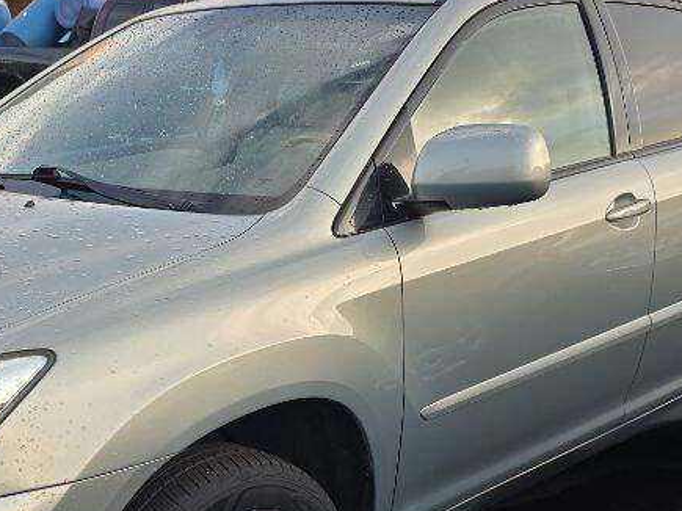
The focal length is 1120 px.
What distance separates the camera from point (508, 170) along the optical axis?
264 centimetres

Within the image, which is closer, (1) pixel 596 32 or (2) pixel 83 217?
(2) pixel 83 217

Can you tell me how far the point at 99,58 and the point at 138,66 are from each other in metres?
0.30

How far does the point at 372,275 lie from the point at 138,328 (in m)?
0.67

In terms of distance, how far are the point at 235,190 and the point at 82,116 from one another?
2.64 feet

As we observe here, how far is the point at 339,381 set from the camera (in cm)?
248

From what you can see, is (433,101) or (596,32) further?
(596,32)

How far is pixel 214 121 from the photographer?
2991 millimetres

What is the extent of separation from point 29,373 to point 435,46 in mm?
1490

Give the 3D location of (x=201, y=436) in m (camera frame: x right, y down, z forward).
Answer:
(-0.28, 0.36, 2.19)

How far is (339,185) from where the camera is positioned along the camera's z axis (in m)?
2.65

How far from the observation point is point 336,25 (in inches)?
125

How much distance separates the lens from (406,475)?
2.76 metres

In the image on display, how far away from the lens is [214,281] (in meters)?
2.30

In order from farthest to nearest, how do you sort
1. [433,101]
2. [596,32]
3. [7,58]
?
[7,58]
[596,32]
[433,101]

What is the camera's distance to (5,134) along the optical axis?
3403mm

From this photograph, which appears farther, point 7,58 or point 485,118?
point 7,58

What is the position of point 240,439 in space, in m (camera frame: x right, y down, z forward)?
(-0.22, 0.41, 2.46)

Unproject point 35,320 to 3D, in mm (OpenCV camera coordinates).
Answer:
(-571, 120, 2044)

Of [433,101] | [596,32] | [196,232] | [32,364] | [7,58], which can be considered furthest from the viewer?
[7,58]

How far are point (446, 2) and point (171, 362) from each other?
145 centimetres

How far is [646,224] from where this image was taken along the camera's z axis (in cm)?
353

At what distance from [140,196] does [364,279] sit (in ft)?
1.95
